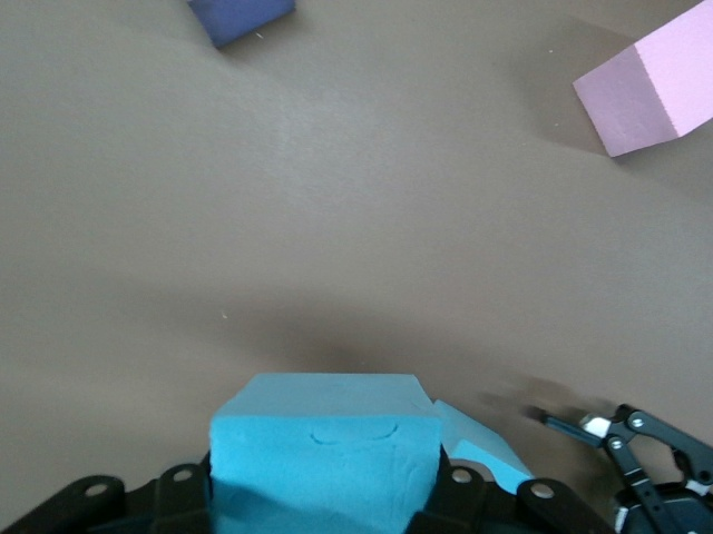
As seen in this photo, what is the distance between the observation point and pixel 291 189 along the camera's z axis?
0.957 ft

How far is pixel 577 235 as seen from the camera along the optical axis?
31.0 centimetres

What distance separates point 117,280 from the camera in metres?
0.289

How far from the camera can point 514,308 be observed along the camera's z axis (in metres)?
0.313

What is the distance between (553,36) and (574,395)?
25.9 cm

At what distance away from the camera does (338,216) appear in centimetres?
29.6

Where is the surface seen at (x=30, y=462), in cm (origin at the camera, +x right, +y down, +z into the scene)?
(-22.9, 13.3, 29.8)

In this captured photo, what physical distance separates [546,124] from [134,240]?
294mm

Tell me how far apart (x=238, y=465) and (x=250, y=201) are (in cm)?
20.6

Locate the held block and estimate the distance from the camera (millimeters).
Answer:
(324, 451), 116 millimeters

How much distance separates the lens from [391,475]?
0.116m

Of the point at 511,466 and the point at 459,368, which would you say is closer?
the point at 511,466

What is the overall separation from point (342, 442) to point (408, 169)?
0.714 feet

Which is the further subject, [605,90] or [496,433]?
[496,433]

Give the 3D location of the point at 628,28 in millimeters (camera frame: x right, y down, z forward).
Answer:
(187, -169, 297)

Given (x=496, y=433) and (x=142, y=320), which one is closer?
(x=142, y=320)

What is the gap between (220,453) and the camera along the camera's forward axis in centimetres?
11.5

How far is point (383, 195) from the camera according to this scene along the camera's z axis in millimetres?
297
